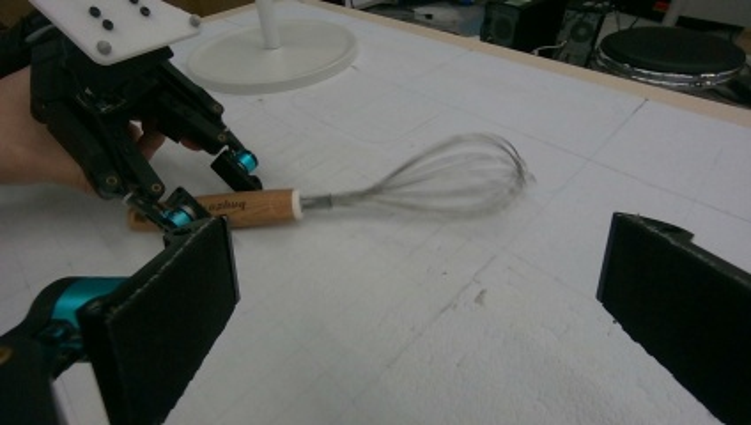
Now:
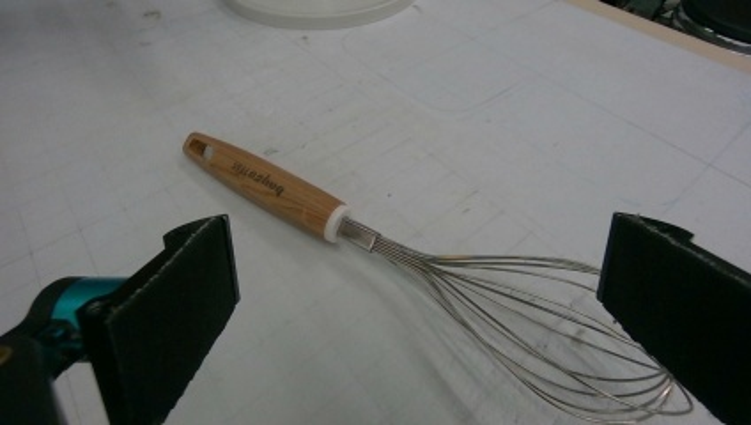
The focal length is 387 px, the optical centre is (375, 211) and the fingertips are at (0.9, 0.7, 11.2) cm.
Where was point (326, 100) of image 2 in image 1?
[278, 144]
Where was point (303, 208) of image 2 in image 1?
[269, 205]
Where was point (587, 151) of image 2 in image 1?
[491, 160]
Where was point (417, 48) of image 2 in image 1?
[354, 98]
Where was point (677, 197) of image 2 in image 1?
[562, 185]
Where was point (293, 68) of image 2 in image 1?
[250, 124]
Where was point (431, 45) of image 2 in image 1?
[366, 94]
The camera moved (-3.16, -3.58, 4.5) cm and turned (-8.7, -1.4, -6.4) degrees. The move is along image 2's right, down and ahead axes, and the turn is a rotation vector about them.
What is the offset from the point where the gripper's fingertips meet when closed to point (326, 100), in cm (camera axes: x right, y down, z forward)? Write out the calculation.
Match in image 1: (278, 144)
Lens distortion: small
Corrected for the turn = (278, 144) rotated by (8.7, 1.4, 6.4) degrees = (296, 72)
Parallax in x = 296 - 326 = -30 px
Pixels from centre = 296 - 375 = -79 px
Depth = (focal length * move right - pixels from centre * move ahead) / parallax = (387 * (-3.16) - (-79) * 4.5) / (-30) = (-1222.92 - (-355.5)) / (-30) = -867.42 / (-30) = 28.9 cm
Right of the camera = (x - centre x) * depth / focal length = (326 - 375) * 28.9 / 387 = -3.7 cm
Down from the camera = (y - centre y) * depth / focal length = (100 - 211) * 28.9 / 387 = -8.3 cm
Offset = (right, down, depth) - fingertips = (-3.7, -8.3, 28.9) - (0.9, 0.7, 11.2) = (-4.6, -9.0, 17.7) cm
Between the fingers? no
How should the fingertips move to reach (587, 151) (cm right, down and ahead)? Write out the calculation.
Match in image 1: (491, 160)
Lens distortion: small
Corrected for the turn = (491, 160) rotated by (8.7, 1.4, 6.4) degrees = (514, 113)
Parallax in x = 514 - 587 = -73 px
Pixels from centre = 514 - 375 = 139 px
Depth = (focal length * move right - pixels from centre * move ahead) / parallax = (387 * (-3.16) - 139 * 4.5) / (-73) = (-1222.92 - 625.5) / (-73) = -1848.42 / (-73) = 25.3 cm
Right of the camera ~ 14.0 cm
Down from the camera ~ -4.0 cm
Offset = (right, down, depth) - fingertips = (14.0, -4.0, 25.3) - (0.9, 0.7, 11.2) = (13.1, -4.7, 14.1) cm
Between the fingers? no
